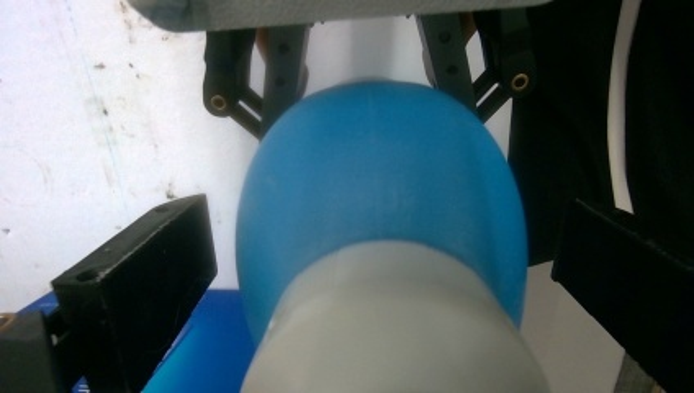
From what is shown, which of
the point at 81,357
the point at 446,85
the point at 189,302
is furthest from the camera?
the point at 446,85

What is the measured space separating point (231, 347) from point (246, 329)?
0.02 meters

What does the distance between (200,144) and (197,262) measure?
197 millimetres

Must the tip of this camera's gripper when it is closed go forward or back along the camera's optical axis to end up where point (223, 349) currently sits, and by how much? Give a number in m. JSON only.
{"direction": "forward", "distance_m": 0.120}

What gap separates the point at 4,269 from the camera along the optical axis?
31.3cm

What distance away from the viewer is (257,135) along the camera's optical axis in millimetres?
131

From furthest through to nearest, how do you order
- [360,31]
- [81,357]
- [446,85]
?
[360,31] → [446,85] → [81,357]

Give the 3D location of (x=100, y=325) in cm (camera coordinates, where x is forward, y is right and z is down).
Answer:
(6.1, -4.3, 2.2)

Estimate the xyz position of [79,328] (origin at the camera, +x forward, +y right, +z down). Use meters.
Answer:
(0.061, -0.046, 0.023)

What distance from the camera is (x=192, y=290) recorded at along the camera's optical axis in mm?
88

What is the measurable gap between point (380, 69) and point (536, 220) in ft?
0.54

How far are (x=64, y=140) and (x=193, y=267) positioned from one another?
0.26 m

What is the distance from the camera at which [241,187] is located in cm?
27.4

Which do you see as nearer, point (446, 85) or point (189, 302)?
point (189, 302)

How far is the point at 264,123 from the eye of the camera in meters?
0.12

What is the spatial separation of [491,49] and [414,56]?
13.6 cm

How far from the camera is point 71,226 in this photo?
0.967 feet

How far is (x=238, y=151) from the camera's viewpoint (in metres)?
0.27

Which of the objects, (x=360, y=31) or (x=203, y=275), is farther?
(x=360, y=31)

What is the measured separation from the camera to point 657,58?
248mm

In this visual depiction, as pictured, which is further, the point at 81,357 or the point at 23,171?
the point at 23,171

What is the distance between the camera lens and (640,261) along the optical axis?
0.07 m

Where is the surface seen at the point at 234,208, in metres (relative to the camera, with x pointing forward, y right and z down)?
(0.279, -0.088, 0.009)

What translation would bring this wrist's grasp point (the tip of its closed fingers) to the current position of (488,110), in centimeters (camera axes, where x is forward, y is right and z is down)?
(0.9, 3.9, -3.7)

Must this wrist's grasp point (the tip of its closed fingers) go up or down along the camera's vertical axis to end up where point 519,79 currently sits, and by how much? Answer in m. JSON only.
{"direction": "up", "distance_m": 0.045}

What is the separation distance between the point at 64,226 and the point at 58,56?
0.14m

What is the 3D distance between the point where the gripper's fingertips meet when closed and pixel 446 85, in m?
0.05
